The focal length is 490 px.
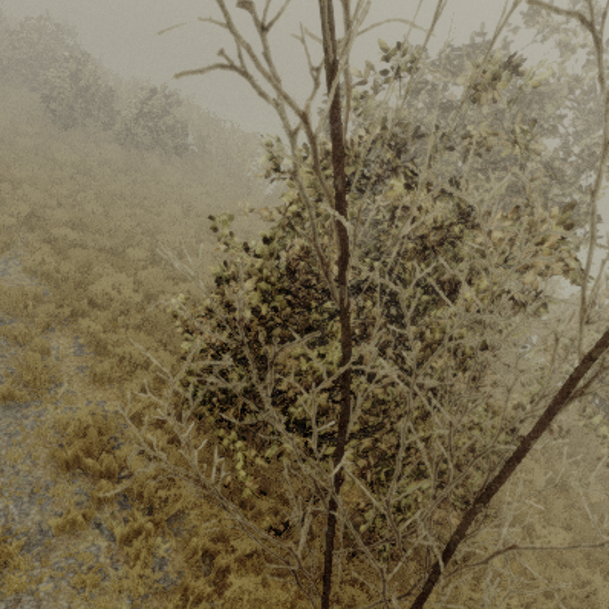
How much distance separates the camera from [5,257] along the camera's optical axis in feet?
37.9

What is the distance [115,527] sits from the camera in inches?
226

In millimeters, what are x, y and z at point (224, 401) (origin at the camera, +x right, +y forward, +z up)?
(-1062, 6416, -1321)

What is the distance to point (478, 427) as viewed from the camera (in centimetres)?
605

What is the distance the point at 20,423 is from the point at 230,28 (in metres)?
6.91

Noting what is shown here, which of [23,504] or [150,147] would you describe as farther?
[150,147]

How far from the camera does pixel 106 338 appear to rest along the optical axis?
30.7 feet

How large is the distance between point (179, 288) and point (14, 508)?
6.60 metres

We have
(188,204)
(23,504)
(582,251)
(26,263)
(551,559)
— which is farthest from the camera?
(582,251)

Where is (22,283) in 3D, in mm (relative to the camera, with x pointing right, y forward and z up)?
(-5616, 10042, 340)

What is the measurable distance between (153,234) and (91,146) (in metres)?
7.80

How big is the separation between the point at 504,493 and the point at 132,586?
20.7ft

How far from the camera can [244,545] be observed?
233 inches

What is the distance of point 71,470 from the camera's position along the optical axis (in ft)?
22.0

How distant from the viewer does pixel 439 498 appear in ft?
11.2

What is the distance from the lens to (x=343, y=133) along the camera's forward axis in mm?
2928

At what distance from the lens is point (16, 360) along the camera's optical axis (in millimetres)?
8511

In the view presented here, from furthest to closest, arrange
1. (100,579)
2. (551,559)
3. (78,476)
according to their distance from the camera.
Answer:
(551,559) > (78,476) > (100,579)

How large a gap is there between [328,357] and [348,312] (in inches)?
82.8

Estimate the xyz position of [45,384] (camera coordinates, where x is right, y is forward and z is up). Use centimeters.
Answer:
(-431, 814, -138)

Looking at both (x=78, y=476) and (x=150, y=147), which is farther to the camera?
(x=150, y=147)

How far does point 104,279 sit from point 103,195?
17.3 feet

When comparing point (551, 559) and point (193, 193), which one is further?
point (193, 193)
